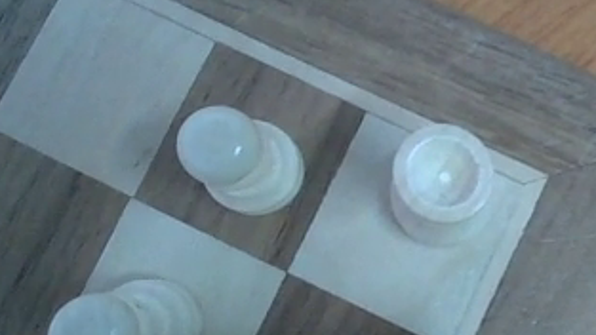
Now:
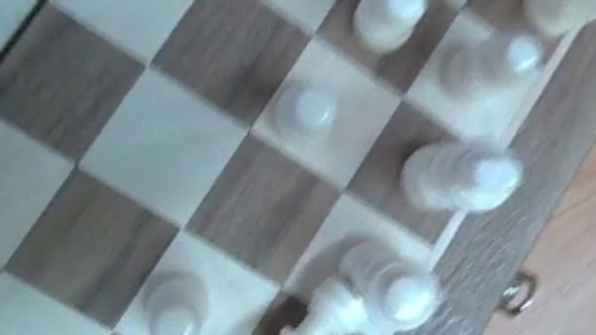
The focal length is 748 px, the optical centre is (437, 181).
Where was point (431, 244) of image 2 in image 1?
out of view
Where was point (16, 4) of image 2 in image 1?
out of view
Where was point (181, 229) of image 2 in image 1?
out of view
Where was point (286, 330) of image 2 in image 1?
out of view
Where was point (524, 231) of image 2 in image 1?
out of view
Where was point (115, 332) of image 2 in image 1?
out of view
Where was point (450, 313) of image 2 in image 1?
out of view
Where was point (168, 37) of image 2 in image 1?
out of view
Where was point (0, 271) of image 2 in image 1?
out of view
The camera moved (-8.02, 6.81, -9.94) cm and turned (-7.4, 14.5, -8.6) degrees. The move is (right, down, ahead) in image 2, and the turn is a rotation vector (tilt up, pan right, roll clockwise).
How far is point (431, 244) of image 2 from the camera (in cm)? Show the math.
In image 1: out of view, so can't triangulate
Estimated depth ≈ 21.0 cm
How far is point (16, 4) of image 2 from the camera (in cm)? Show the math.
In image 1: out of view, so can't triangulate
Estimated depth ≈ 18.0 cm
